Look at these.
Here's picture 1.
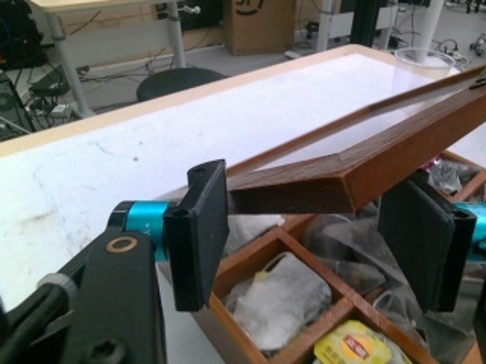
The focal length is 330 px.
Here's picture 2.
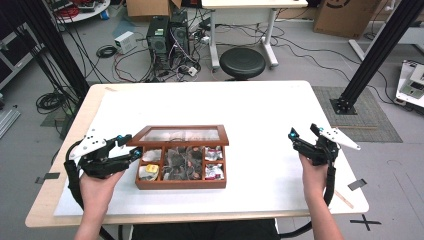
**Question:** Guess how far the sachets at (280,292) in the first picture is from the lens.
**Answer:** 18cm

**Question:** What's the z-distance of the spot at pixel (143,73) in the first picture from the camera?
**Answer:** 243cm

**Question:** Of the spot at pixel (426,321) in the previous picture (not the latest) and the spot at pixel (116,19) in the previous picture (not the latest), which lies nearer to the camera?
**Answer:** The spot at pixel (426,321) in the previous picture (not the latest)

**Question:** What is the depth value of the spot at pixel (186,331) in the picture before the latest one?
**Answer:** 22cm

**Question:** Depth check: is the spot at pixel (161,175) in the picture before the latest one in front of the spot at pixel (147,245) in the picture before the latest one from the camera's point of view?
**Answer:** No

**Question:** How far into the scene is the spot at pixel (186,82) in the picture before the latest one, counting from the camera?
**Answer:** 113cm

